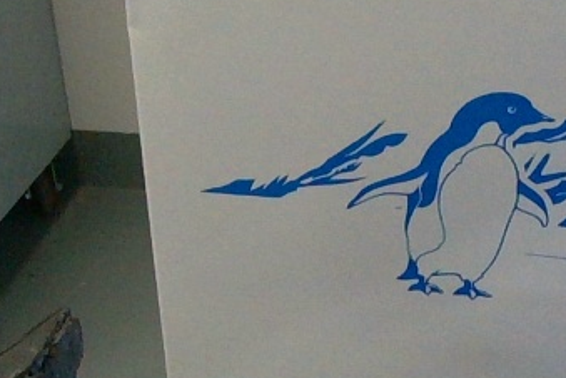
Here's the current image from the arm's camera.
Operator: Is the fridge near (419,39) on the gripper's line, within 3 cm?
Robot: no
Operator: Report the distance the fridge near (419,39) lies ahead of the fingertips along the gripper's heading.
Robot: I'd say 24 cm.
